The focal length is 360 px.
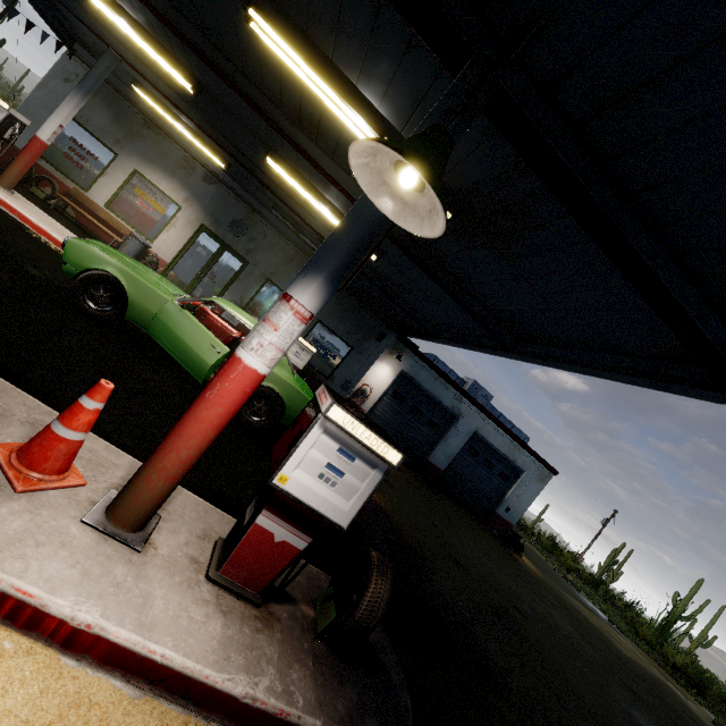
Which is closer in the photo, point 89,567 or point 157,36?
point 89,567

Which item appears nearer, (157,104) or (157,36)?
(157,36)

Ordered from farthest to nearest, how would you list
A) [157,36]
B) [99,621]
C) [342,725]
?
[157,36] → [342,725] → [99,621]

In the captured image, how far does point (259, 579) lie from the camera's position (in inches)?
103

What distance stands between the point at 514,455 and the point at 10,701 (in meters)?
18.1

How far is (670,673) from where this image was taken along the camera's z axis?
2369cm

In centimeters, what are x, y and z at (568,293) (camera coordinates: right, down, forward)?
(248, -84, 437)

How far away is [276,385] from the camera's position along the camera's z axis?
6.39 metres

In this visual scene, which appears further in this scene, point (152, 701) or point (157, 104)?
point (157, 104)

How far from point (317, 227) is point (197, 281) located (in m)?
5.60

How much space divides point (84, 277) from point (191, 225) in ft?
25.0

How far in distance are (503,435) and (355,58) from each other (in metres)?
16.2

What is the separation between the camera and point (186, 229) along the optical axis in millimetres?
12172

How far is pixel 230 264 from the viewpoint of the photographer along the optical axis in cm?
1270

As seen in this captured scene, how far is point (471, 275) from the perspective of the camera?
5.79m

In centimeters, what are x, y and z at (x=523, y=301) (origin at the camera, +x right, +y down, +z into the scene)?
(236, -91, 533)

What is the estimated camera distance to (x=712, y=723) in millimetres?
17500

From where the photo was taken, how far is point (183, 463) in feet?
7.82

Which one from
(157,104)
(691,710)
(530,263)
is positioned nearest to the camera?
(530,263)

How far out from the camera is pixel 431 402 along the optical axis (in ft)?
52.7

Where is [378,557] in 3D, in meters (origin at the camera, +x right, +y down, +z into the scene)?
(0.12, 1.58, 2.96)

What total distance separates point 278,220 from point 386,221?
443 inches

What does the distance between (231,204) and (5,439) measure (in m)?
11.8
